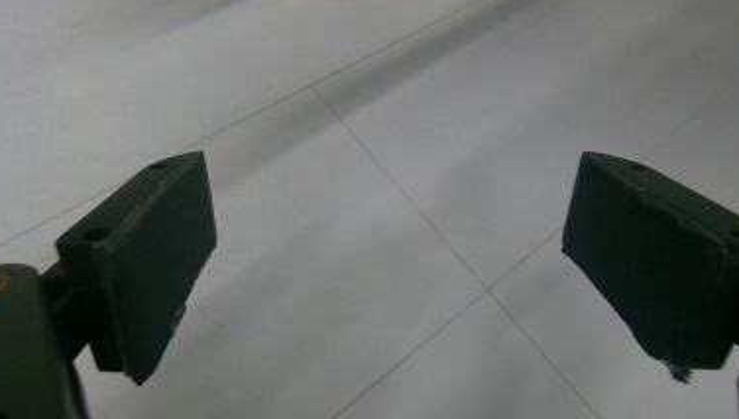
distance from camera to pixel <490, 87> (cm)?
15.9 centimeters.
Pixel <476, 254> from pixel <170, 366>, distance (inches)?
3.5 inches.
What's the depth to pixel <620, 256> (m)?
0.071 meters.
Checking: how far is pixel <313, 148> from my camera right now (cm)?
14.0 centimeters.
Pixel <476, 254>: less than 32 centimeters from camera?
Yep.
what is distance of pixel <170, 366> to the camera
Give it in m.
0.106 meters.
